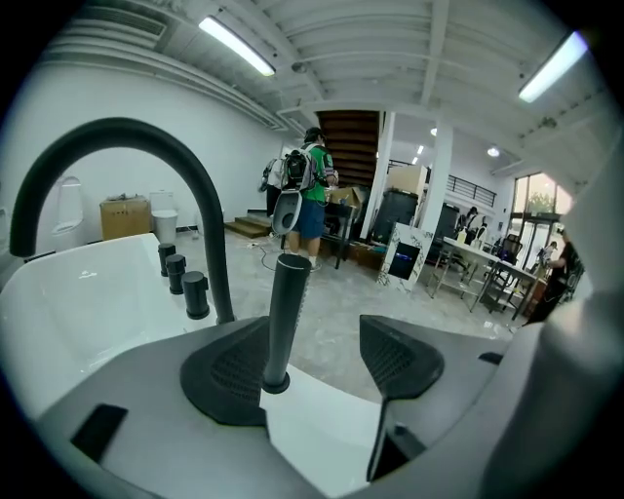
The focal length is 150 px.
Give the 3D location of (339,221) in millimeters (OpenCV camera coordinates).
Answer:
(414, -444, 2473)

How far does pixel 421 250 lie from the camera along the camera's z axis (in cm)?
152.0

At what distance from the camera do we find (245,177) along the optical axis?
9.792 ft

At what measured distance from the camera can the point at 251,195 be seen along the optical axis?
10.898 feet

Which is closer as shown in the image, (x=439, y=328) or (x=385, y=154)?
(x=439, y=328)

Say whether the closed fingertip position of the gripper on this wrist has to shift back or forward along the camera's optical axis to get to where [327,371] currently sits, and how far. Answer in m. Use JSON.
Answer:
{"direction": "forward", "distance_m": 0.550}

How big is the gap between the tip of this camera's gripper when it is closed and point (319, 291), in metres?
1.360

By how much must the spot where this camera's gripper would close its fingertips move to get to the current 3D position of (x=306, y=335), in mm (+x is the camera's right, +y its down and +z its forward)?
(-67, 529, 772)

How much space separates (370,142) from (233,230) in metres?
3.442

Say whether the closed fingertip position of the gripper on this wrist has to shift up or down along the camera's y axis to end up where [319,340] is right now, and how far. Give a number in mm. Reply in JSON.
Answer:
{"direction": "down", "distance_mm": 553}

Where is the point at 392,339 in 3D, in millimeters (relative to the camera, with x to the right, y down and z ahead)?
(40, 48, 64)

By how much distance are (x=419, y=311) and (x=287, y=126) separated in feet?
14.137

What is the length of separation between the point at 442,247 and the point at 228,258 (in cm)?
317.0

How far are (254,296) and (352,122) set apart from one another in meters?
3.464

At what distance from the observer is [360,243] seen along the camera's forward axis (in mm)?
2434

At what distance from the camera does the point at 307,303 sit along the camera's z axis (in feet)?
3.956

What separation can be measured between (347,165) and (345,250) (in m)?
2.454

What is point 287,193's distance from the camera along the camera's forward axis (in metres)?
1.421

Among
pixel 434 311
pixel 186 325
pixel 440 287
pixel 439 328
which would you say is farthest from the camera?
pixel 440 287

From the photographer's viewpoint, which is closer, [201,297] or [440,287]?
[201,297]

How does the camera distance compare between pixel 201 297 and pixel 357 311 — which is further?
pixel 357 311

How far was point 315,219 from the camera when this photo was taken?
1544 millimetres

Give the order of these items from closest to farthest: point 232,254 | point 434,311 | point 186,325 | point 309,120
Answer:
1. point 186,325
2. point 434,311
3. point 232,254
4. point 309,120

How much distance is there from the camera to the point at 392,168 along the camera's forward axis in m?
3.373

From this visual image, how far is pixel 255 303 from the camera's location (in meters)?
1.064

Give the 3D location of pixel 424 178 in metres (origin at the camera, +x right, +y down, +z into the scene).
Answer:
(2.562, -1.622, 2.808)

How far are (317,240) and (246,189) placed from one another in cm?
252.2
